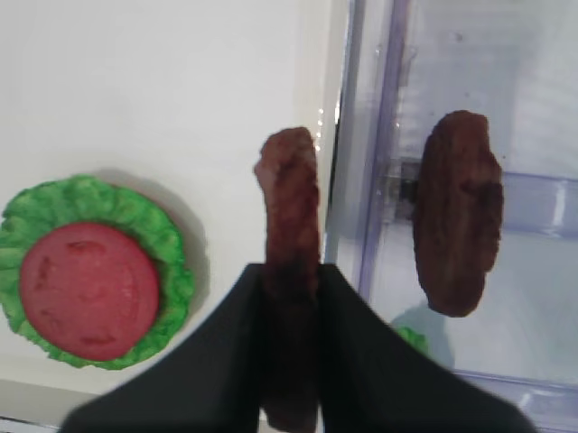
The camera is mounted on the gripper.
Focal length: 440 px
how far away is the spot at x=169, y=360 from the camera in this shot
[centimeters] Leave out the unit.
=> 7.3
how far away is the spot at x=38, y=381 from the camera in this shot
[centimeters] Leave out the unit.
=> 30.4
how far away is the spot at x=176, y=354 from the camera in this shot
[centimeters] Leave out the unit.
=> 7.5
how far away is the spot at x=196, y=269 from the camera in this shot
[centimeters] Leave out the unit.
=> 27.6
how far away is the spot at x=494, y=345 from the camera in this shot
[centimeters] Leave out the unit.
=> 27.2
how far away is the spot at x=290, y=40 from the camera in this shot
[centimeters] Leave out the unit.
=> 24.2
